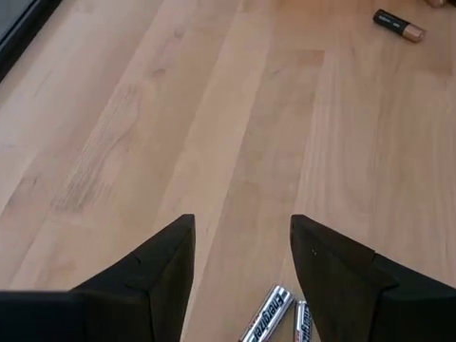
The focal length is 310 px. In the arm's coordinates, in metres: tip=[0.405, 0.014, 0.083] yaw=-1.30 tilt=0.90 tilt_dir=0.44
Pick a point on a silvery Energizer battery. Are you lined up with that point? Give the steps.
Silvery Energizer battery: pixel (278, 299)
Where the gripper would land if lowered straight down: (270, 279)
Error right in the image ≈ 0.004 m
Error up in the image ≈ -0.012 m
Image right, in the arm's axes = (cos(yaw), sin(yaw)) = (cos(-1.30), sin(-1.30)) = (0.267, -0.964)
Image up, in the arm's axes = (-sin(yaw), cos(yaw)) = (0.964, 0.267)
Move = error right × image right + error up × image up = 0.004 × (0.267, -0.964) + (-0.012) × (0.964, 0.267) = (-0.011, -0.007) m
Goal = tip + move = (0.405, 0.014) + (-0.011, -0.007) = (0.394, 0.007) m
Length of the move = √((-0.011)² + (-0.007)²) = 0.013 m
Lined up (within 0.02 m)? 0.013 < 0.02, so yes
